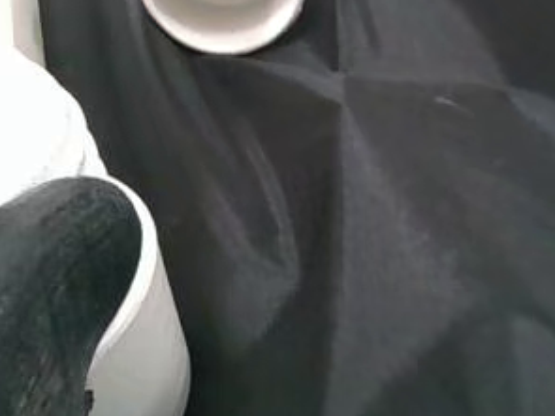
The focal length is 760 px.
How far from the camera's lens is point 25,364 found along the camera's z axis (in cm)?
7.1

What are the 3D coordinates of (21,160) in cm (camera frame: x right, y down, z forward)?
(-3.3, -0.6, 9.8)

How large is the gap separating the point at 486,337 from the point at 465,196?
0.124 ft

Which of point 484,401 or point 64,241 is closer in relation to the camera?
point 64,241

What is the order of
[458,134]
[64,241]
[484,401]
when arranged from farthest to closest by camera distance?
1. [458,134]
2. [484,401]
3. [64,241]

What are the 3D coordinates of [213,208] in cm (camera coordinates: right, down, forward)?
(-1.7, 0.0, 20.0)

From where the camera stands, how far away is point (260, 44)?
24.8cm

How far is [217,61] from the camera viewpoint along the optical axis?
24.4cm

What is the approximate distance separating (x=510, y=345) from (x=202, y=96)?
0.129 metres

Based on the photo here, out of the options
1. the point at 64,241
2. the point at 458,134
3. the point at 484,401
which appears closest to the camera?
the point at 64,241

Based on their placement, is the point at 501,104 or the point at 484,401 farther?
the point at 501,104

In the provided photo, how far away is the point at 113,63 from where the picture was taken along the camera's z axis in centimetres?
26.0

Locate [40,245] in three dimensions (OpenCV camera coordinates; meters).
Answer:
(-0.024, 0.004, 0.079)

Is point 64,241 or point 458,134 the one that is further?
point 458,134

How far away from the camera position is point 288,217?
0.621ft

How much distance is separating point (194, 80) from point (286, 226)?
0.078 metres

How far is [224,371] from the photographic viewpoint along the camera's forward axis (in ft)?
0.526

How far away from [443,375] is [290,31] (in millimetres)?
145

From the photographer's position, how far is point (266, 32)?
0.819ft

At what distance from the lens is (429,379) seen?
0.145 meters

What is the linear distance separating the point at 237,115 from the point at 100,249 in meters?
0.142

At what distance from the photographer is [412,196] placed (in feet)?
0.581

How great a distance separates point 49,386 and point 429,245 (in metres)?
0.106
